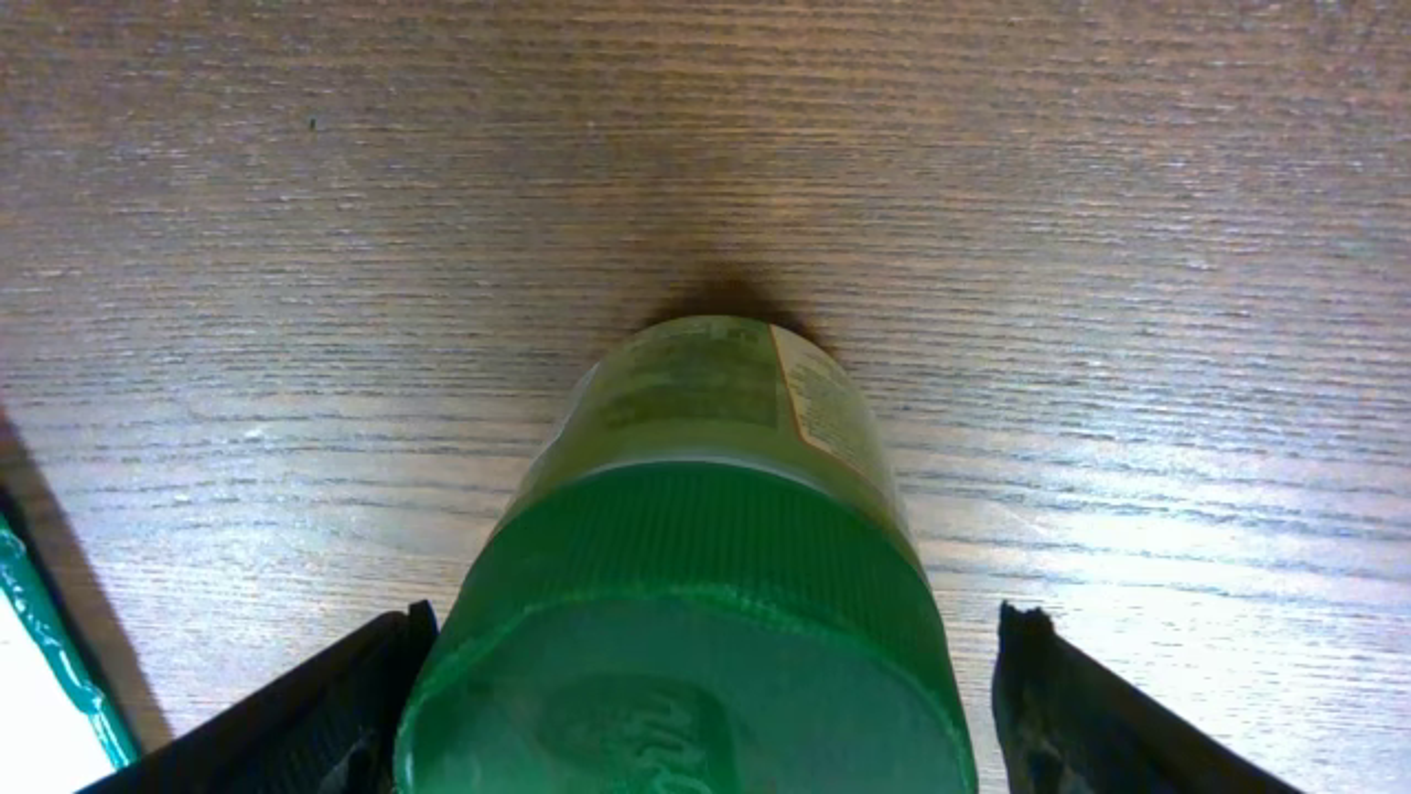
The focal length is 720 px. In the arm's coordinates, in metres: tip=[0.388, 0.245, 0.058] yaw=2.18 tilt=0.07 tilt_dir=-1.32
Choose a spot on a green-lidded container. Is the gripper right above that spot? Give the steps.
Green-lidded container: at (688, 649)
Going straight down, the gripper lands at: (697, 658)
Gap right in the picture ≈ 0.001 m
Gap up in the picture ≈ 0.019 m
Picture right, in the arm's axes = (cos(yaw), sin(yaw)) = (cos(2.18), sin(2.18)) = (-0.572, 0.820)
Picture up, in the arm's axes = (-sin(yaw), cos(yaw)) = (-0.820, -0.572)
Move = gap right × picture right + gap up × picture up = 0.001 × (-0.572, 0.820) + 0.019 × (-0.820, -0.572) = (-0.016, -0.010) m
New position = tip + move = (0.388, 0.245) + (-0.016, -0.010) = (0.372, 0.235) m
Length of the move = √((-0.016)² + (-0.010)²) = 0.019 m
Lined up (within 0.02 m)? 0.019 < 0.02, so yes
